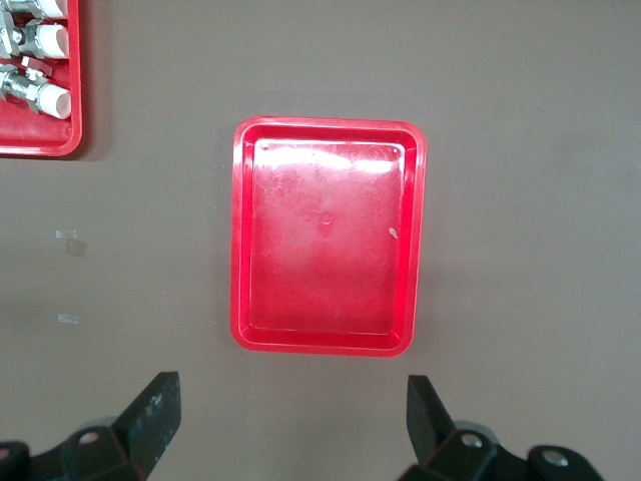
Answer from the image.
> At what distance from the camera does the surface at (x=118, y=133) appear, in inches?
22.3 inches
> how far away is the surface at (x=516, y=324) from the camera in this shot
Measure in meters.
0.585 meters
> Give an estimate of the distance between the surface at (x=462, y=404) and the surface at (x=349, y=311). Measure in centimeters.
23.1 centimeters
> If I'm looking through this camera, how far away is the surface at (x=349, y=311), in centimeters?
58.7 centimeters
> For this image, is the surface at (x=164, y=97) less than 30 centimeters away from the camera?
no
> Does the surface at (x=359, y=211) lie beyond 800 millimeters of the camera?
no
